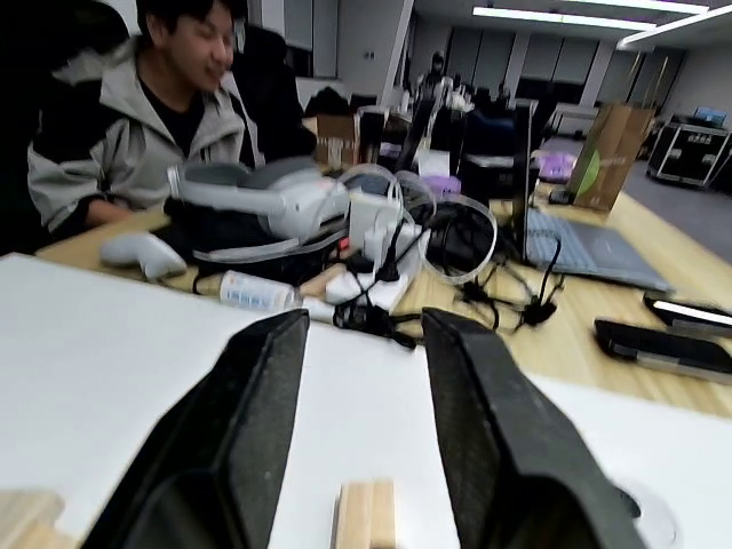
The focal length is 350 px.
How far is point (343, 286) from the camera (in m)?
0.451
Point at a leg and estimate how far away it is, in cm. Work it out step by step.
Pixel: (366, 515)
Endpoints: (335, 514), (395, 514)
Apparent span = 395 − 335 = 60 px
Actual span ≈ 3.8 cm
Depth = focal length × actual span ÷ apparent span = 350 × 3.8 ÷ 60 = 22.2 cm
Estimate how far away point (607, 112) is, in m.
0.940
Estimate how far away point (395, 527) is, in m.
0.217
